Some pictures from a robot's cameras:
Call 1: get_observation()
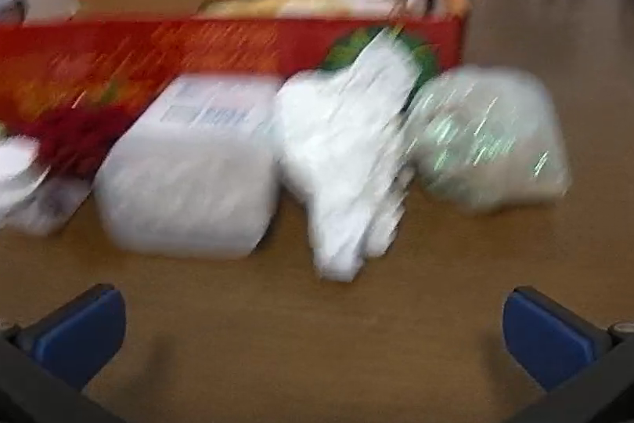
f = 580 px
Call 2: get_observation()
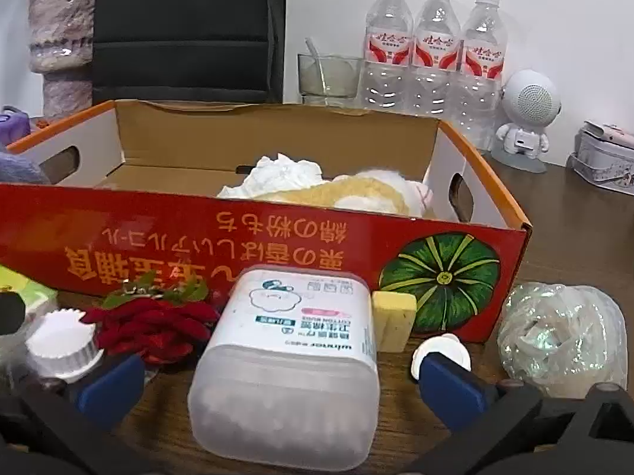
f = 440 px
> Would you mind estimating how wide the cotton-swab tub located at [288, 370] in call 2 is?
6.3 centimeters
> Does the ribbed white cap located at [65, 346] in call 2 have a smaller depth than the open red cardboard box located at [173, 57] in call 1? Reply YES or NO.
YES
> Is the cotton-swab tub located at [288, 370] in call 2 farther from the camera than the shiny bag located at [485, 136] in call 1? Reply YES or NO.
NO
